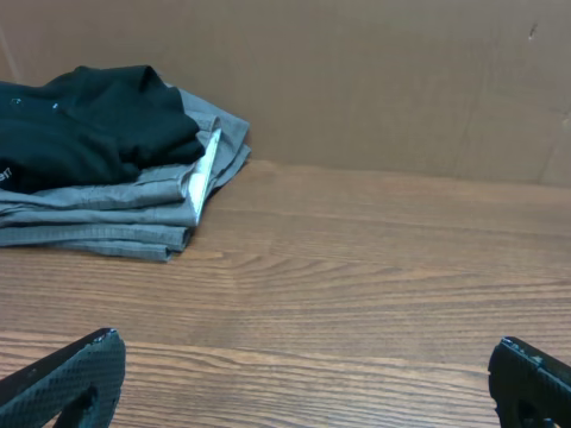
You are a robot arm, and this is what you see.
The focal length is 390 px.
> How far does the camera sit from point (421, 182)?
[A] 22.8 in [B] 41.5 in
A
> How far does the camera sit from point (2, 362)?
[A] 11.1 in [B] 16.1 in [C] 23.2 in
A
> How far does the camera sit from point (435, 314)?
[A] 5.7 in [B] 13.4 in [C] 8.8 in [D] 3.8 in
B
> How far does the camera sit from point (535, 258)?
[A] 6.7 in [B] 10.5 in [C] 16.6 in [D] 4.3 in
C
